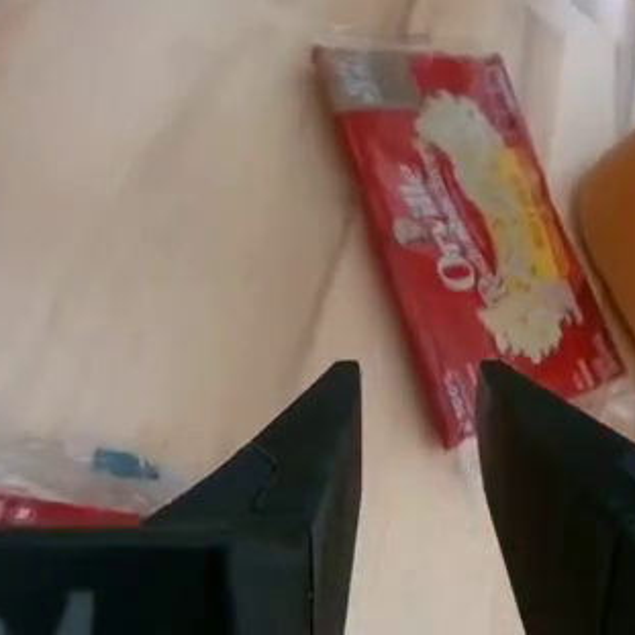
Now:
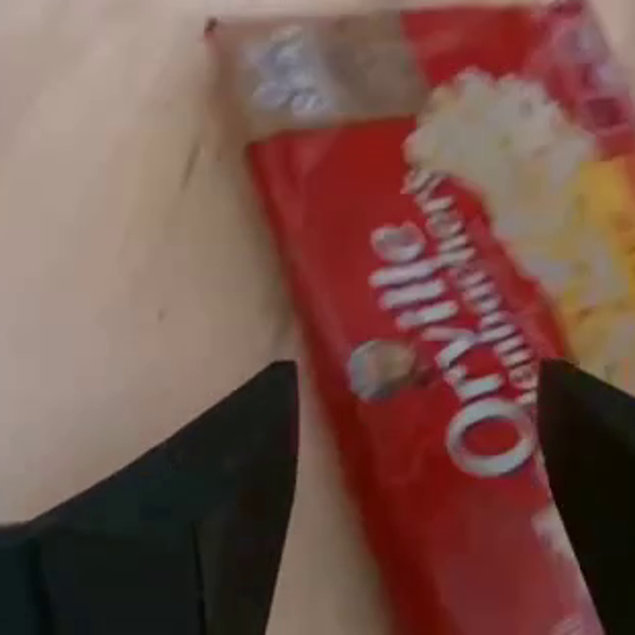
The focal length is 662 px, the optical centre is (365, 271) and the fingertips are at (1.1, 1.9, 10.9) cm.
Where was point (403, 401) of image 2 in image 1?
[416, 248]
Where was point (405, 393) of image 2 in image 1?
[417, 244]
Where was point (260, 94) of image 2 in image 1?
[344, 89]
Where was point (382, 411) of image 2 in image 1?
[407, 250]
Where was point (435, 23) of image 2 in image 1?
[425, 62]
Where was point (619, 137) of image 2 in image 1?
[515, 137]
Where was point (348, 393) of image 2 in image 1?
[389, 239]
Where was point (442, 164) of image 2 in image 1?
[430, 137]
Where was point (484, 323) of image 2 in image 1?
[450, 219]
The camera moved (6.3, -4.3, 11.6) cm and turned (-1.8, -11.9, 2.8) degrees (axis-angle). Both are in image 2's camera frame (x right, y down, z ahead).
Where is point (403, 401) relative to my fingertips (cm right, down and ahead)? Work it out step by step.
Match in image 1: (416, 248)
Lens distortion: small
Without the rotation = (416, 248) rotated by (1.8, 11.9, -2.8) degrees = (557, 220)
Disparity in y = 220 - 401 = -181 px
Pixels from centre = 220 - 271 = -51 px
Depth = (focal length * move down - pixels from centre * move ahead) / disparity = (662 * (-4.3) - (-51) * 11.6) / (-181) = (-2846.6 - (-591.6)) / (-181) = -2255 / (-181) = 12.5 cm
Right of the camera = (x - centre x) * depth / focal length = (403 - 365) * 12.5 / 662 = 0.7 cm
Down from the camera = (y - centre y) * depth / focal length = (401 - 271) * 12.5 / 662 = 2.5 cm
Offset = (right, down, depth) - fingertips = (0.7, 2.5, 12.5) - (1.1, 1.9, 10.9) = (-0.4, 0.6, 1.6) cm
If I closed now, would that point be between the fingertips? maybe
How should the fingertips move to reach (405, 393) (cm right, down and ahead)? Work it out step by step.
Match in image 1: (417, 244)
Lens distortion: small
Without the rotation = (417, 244) rotated by (1.8, 11.9, -2.8) degrees = (558, 216)
Disparity in y = 216 - 393 = -177 px
Pixels from centre = 216 - 271 = -55 px
Depth = (focal length * move down - pixels from centre * move ahead) / disparity = (662 * (-4.3) - (-55) * 11.6) / (-177) = (-2846.6 - (-638)) / (-177) = -2208.6 / (-177) = 12.5 cm
Right of the camera = (x - centre x) * depth / focal length = (405 - 365) * 12.5 / 662 = 0.8 cm
Down from the camera = (y - centre y) * depth / focal length = (393 - 271) * 12.5 / 662 = 2.3 cm
Offset = (right, down, depth) - fingertips = (0.8, 2.3, 12.5) - (1.1, 1.9, 10.9) = (-0.3, 0.4, 1.6) cm
If I closed now, would that point be between the fingertips? maybe
